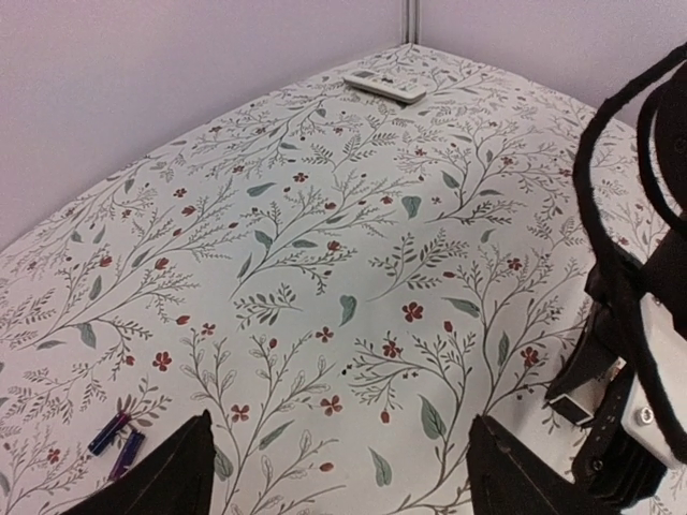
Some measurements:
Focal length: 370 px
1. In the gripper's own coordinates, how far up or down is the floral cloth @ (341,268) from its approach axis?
Down: 55 mm
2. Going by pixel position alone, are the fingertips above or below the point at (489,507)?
Above
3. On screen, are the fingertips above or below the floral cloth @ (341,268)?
Below
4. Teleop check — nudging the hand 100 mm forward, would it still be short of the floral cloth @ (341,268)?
Yep
